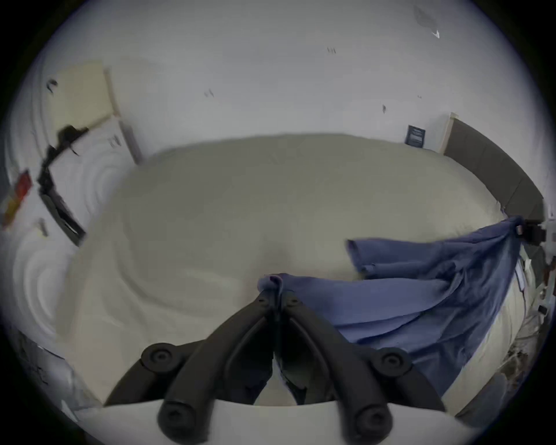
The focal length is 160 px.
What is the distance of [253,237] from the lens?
31.6 cm

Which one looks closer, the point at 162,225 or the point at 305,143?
the point at 162,225

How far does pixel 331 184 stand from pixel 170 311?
47.4 cm

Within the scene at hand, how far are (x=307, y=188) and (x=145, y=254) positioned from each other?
0.435 meters

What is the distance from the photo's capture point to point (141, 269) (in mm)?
267

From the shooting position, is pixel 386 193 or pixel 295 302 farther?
pixel 386 193

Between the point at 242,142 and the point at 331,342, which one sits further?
the point at 242,142

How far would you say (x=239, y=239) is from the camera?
0.315 meters

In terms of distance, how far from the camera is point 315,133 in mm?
823

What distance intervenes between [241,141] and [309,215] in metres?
0.624

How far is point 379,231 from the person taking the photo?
313 mm

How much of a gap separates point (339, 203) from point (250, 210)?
0.213 meters

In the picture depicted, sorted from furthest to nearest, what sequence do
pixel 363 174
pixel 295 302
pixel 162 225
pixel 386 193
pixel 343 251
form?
pixel 363 174, pixel 386 193, pixel 162 225, pixel 343 251, pixel 295 302

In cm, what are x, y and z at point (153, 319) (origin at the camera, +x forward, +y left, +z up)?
(20.2, 22.0, -16.9)

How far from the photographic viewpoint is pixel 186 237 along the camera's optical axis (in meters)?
0.324

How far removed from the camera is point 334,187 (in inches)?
16.61

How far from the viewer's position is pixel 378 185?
0.432 m

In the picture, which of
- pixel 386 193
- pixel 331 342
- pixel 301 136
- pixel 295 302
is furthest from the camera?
pixel 301 136

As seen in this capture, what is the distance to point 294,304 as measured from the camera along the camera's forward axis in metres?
0.088

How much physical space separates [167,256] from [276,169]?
395 mm

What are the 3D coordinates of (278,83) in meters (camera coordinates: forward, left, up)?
(0.629, -0.001, 0.701)

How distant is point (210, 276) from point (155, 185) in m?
0.482

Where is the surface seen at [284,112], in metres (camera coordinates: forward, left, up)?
(0.744, -0.034, 0.588)
